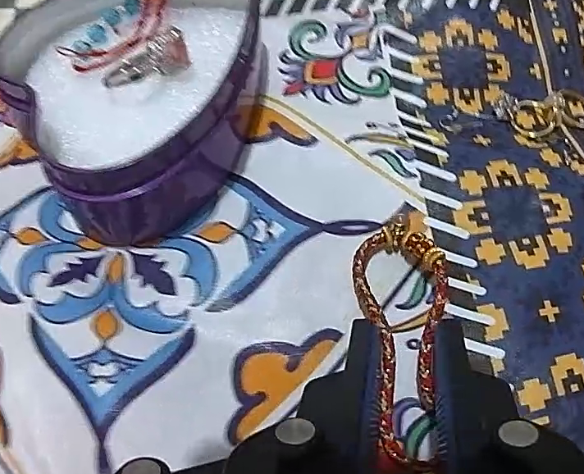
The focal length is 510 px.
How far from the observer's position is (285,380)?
0.416 feet

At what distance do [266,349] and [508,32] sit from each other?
161 millimetres

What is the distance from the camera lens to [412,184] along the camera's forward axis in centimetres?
15.9

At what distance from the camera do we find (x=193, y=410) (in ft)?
0.39

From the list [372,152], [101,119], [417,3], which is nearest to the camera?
[101,119]

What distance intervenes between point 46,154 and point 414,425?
0.394ft

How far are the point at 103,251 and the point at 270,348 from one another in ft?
0.19

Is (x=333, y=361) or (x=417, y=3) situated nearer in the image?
(x=333, y=361)

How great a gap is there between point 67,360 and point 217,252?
0.05m

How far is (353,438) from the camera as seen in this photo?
0.08 meters

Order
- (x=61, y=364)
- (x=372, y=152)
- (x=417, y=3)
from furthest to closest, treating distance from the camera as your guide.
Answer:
(x=417, y=3), (x=372, y=152), (x=61, y=364)

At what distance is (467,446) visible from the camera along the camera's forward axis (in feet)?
0.25

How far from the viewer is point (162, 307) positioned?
13.6 cm

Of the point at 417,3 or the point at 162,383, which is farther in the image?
the point at 417,3

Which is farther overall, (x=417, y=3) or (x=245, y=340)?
(x=417, y=3)

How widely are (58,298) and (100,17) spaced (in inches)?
4.16

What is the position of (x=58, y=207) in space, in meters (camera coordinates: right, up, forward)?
(-0.079, 0.008, 0.156)

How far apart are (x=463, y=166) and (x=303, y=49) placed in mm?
81

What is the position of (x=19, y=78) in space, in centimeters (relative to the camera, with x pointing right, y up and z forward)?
(-9.8, 5.1, 15.1)

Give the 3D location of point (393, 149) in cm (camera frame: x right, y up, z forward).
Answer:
(3.3, 2.9, 16.4)

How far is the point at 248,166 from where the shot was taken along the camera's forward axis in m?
0.16

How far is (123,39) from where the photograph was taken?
16.2cm

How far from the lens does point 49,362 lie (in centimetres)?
12.2
